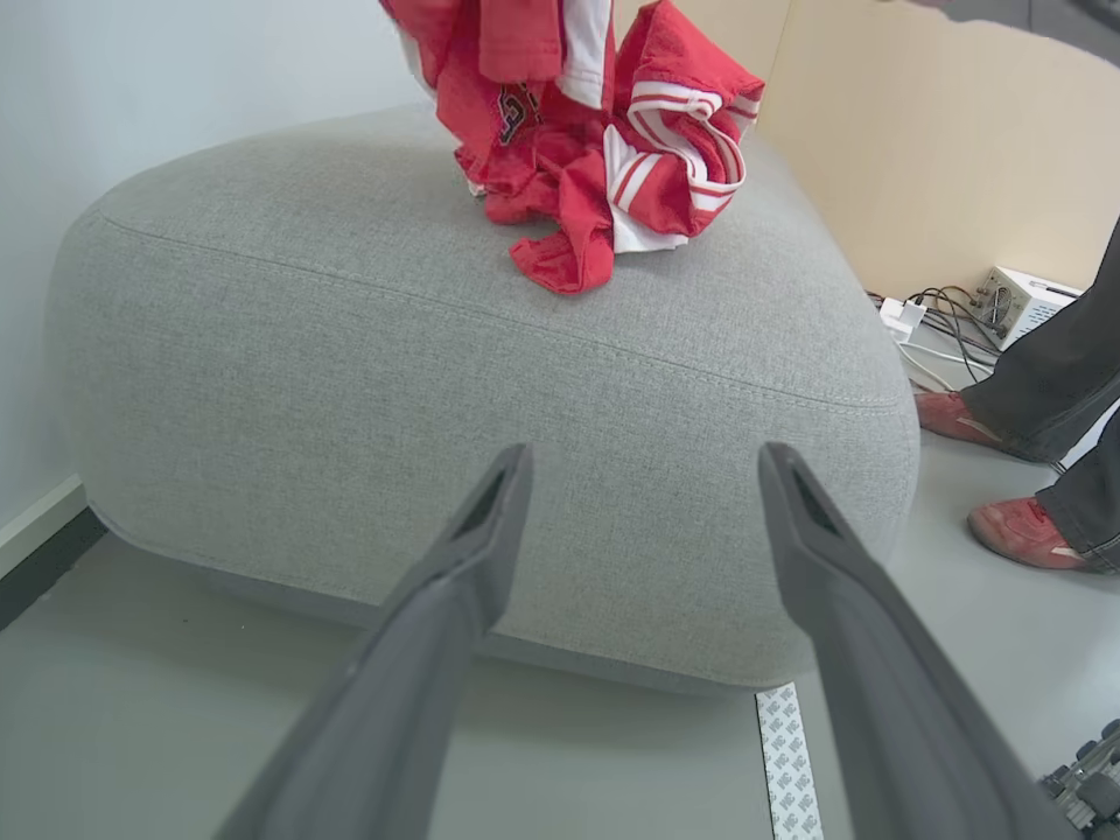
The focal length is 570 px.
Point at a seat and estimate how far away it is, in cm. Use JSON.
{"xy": [418, 327], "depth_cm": 30.4}
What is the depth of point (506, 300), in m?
0.314
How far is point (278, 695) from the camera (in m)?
0.392
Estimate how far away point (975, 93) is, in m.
1.343
